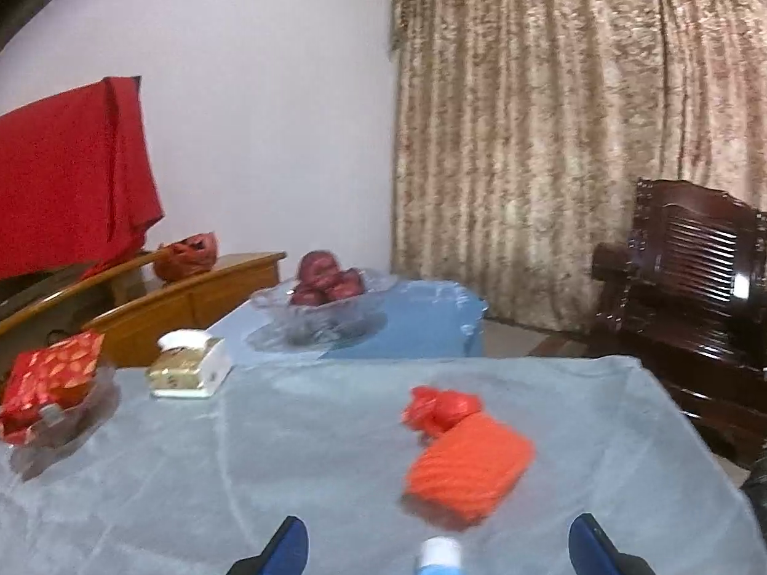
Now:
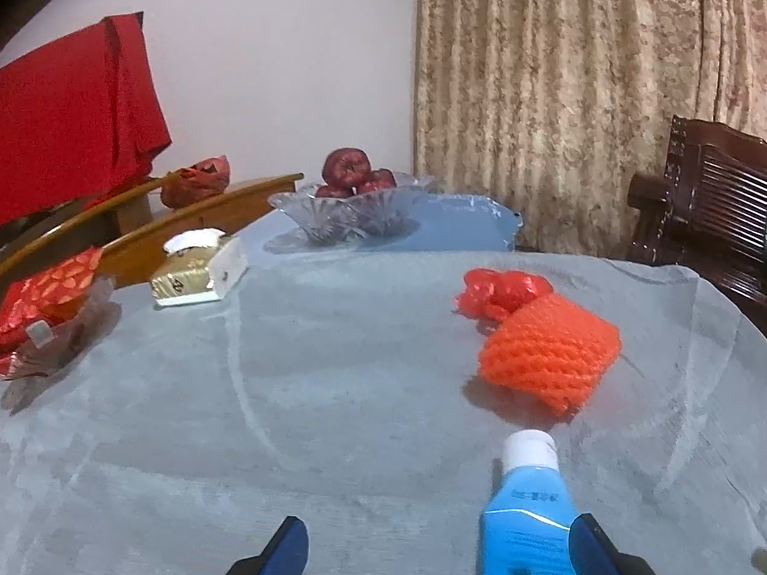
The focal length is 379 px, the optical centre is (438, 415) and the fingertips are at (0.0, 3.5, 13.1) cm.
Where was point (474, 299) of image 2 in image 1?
[417, 414]
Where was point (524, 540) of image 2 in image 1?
out of view
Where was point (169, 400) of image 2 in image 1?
[171, 494]
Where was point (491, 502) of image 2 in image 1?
out of view
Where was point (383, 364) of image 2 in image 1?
[340, 473]
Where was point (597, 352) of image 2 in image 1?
[502, 471]
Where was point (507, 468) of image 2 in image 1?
[421, 565]
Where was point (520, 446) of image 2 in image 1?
[431, 549]
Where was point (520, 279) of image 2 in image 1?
[453, 398]
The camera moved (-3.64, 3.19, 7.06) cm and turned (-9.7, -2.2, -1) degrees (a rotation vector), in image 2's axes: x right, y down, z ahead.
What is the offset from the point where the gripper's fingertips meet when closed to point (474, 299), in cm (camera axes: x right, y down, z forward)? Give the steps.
Match in image 1: (417, 414)
Lens distortion: too large to triangulate
Depth ≈ 30.8 cm
Right of the camera ≈ 3.1 cm
Down from the camera ≈ -9.8 cm
Offset = (right, down, depth) - fingertips = (3.1, -9.8, 30.8) - (0.0, 3.5, 13.1) = (3.1, -13.3, 17.7) cm
Between the fingers? no
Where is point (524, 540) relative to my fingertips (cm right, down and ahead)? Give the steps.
Match in image 1: out of view, so can't triangulate
Depth ≈ 14.8 cm
Right of the camera ≈ 3.6 cm
Down from the camera ≈ 5.2 cm
Offset = (right, down, depth) - fingertips = (3.6, 5.2, 14.8) - (0.0, 3.5, 13.1) = (3.6, 1.7, 1.7) cm
Between the fingers? no
